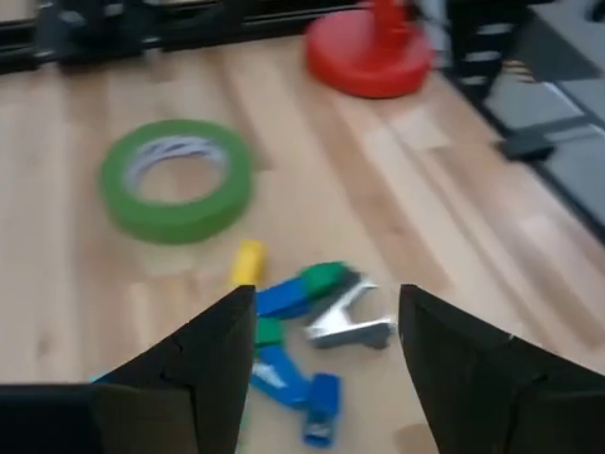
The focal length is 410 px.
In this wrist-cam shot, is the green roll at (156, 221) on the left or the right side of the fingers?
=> The green roll at (156, 221)? left.
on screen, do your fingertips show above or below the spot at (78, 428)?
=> In the image, the fingertips are above the spot at (78, 428).
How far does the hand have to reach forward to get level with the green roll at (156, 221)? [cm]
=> I'd say 18.1 centimetres.
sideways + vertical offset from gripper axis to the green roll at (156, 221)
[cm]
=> Go 10.8 centimetres left and 3.8 centimetres down.
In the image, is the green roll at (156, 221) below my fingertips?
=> No.
